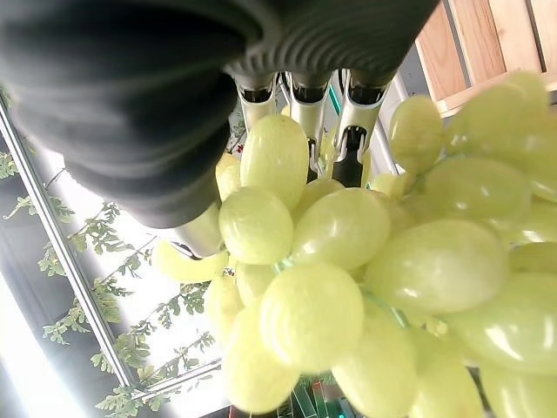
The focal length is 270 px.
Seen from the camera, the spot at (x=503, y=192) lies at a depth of 7.4 cm.
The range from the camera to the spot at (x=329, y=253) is 7.4 cm.
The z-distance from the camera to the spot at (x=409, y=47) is 8.0 cm.
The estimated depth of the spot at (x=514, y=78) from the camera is 8.4 cm.
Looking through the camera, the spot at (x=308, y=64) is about 7.6 cm away.
